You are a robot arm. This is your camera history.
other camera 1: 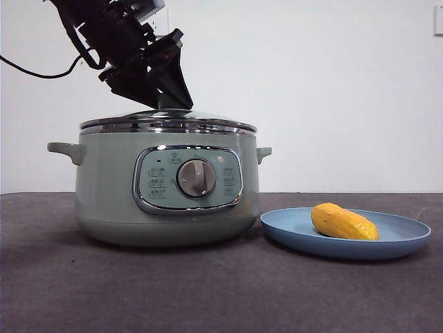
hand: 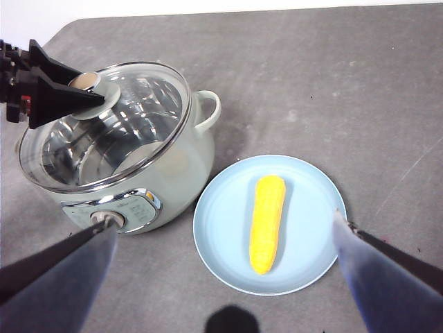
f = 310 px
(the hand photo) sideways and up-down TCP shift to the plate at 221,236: 0.3 in left, 6.9 in down.
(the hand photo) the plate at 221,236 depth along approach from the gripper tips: 9.8 in.
